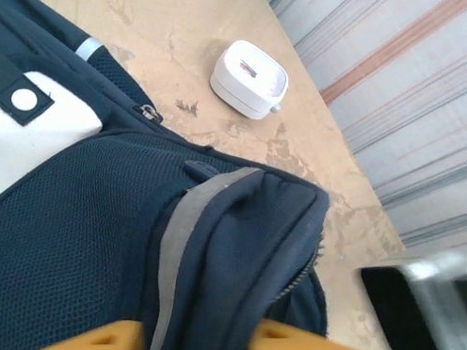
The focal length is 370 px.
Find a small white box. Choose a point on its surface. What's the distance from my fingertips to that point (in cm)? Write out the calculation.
Where the fingertips would meet: pixel (190, 339), depth ≈ 9.3 cm
Small white box: pixel (249, 77), depth ≈ 46.3 cm
Forward = object depth - fingertip depth = 46.3 - 9.3 = 37.0 cm
Right of the fingertips ≈ 8.2 cm
Down from the fingertips ≈ -19.1 cm
Straight-line distance = sqrt(forward^2 + right^2 + down^2) = sqrt(37.0^2 + 8.2^2 + (-19.1)^2) = 42.4 cm
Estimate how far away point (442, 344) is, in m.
0.110
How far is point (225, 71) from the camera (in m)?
0.450
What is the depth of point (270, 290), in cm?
7.1
